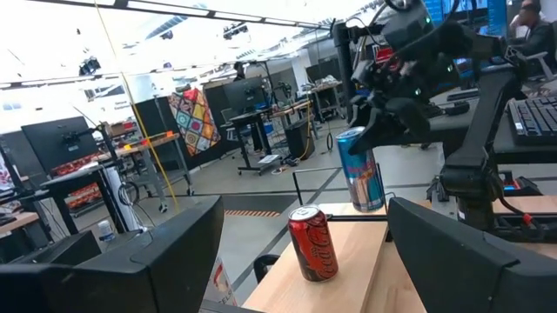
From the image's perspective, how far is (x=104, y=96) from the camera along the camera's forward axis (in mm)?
5087

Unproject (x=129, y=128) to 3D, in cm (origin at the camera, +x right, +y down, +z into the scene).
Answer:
(-273.3, -55.6, 504.6)

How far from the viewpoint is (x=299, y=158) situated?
460.2 centimetres

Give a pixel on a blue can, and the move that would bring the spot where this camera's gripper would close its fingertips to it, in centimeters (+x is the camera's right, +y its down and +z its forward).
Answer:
(361, 169), offset (12.4, -0.1, 36.0)

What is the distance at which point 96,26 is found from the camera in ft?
15.782

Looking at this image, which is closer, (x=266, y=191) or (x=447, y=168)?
(x=447, y=168)

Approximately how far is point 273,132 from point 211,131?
1.302 meters

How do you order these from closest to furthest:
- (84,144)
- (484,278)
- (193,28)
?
1. (484,278)
2. (84,144)
3. (193,28)

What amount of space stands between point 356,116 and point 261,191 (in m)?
3.304

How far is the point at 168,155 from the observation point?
445.6 centimetres

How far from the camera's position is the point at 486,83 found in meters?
0.595

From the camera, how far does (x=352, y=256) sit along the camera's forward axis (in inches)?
20.78

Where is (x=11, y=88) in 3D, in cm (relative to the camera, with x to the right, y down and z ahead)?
(-410.6, -108.1, 425.9)

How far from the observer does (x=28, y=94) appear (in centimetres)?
440.8

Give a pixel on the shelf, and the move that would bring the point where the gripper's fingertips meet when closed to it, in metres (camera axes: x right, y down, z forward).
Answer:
[365, 260], offset (0.143, 0.164, 0.396)

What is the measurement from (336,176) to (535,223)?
10.180 ft

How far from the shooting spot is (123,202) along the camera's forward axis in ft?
10.189

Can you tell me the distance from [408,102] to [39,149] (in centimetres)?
301.9

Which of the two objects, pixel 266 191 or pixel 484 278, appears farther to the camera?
pixel 266 191
